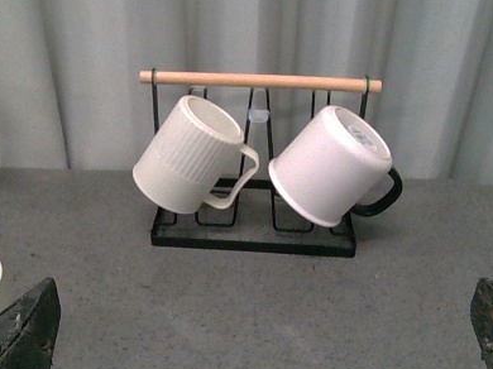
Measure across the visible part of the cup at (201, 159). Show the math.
Physical span ≈ 11.4 cm
Endpoints: (168, 209), (230, 116)
Span in the image = √((230 − 168)² + (209 − 116)²) = 112 px
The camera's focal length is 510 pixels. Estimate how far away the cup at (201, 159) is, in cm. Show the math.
Distance = focal length × physical span ÷ span in the image = 510 × 11.4 ÷ 112 = 51.9 cm
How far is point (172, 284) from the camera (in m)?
0.51
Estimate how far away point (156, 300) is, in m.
0.49
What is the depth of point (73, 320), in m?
0.47
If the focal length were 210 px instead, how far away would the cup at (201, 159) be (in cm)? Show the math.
Distance = focal length × physical span ÷ span in the image = 210 × 11.4 ÷ 112 = 21.4 cm
